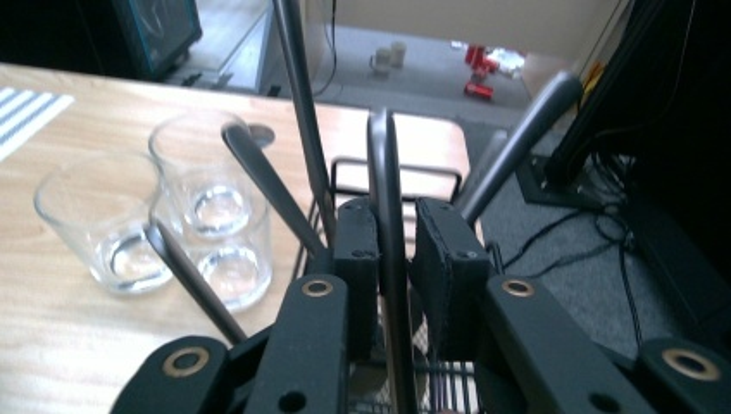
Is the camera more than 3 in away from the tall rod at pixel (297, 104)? yes
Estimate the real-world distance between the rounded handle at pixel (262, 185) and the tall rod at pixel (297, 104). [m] approx. 0.040 m
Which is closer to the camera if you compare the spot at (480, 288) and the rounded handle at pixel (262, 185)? the spot at (480, 288)
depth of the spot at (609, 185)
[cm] approx. 137.2 cm
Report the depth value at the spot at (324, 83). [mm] approx. 1842 mm
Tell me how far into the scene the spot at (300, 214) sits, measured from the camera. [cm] approx. 16.3 cm
